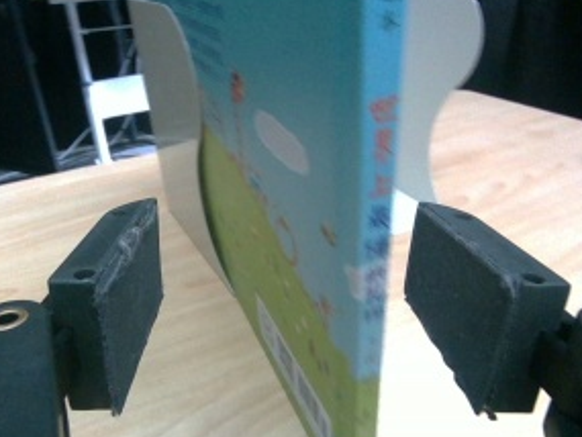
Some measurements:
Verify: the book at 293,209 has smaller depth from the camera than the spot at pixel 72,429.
Yes.
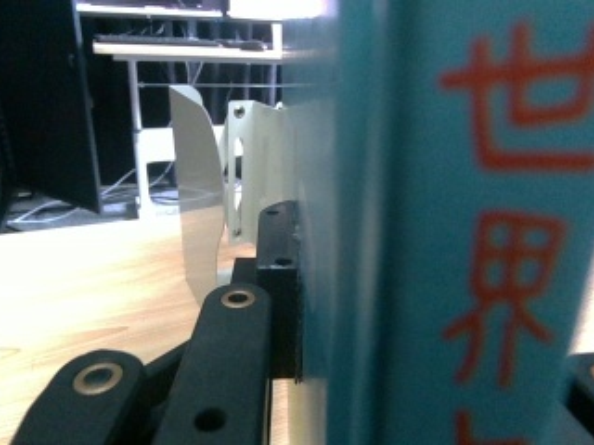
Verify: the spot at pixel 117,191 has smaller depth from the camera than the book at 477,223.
No.
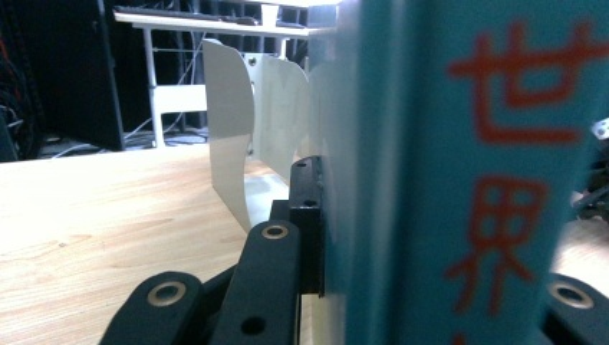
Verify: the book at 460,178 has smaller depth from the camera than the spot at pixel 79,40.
Yes.
